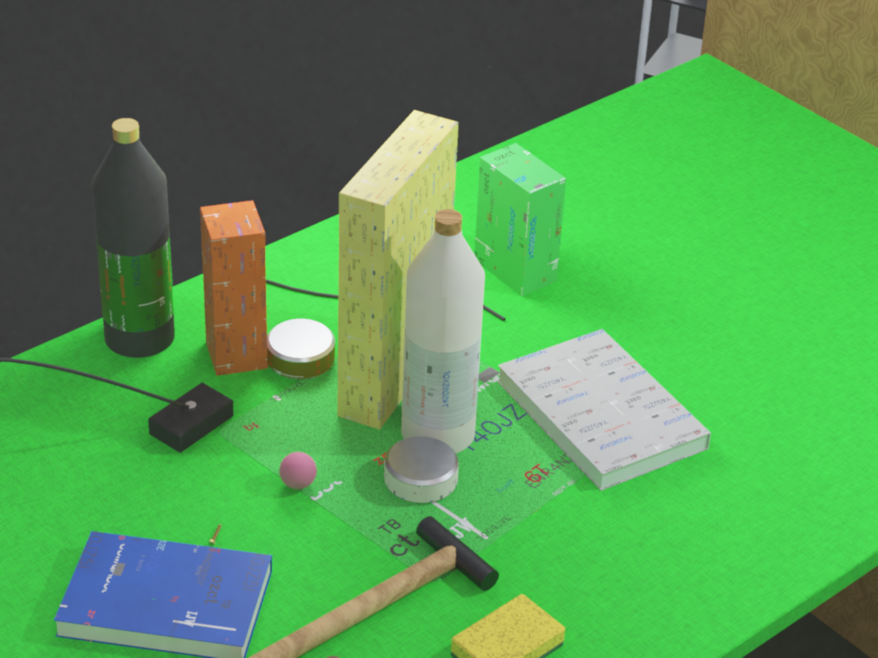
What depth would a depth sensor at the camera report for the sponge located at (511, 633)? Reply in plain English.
The camera sees the sponge located at (511, 633) at a depth of 2.11 meters.
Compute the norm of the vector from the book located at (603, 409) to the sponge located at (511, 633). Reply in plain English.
In the real scene, the book located at (603, 409) and the sponge located at (511, 633) are separated by 0.39 meters, point to point.
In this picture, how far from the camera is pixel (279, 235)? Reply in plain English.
Along the camera's viewing axis, pixel (279, 235) is 4.32 meters out.
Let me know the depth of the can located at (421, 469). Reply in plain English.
Looking through the camera, the can located at (421, 469) is about 2.30 meters away.
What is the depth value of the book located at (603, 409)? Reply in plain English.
Relative to the camera, the book located at (603, 409) sits at a depth of 2.41 meters.
